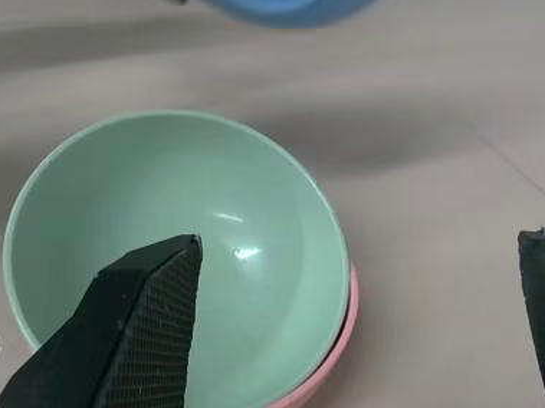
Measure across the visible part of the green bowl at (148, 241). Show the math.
Actual size ≈ 13.2 cm
Edges: (29, 179), (335, 338)
Apparent size = √((335 − 29)² + (338 − 179)²) = 345 px
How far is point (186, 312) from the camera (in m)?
0.094
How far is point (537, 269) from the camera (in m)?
0.094
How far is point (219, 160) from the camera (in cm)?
26.3
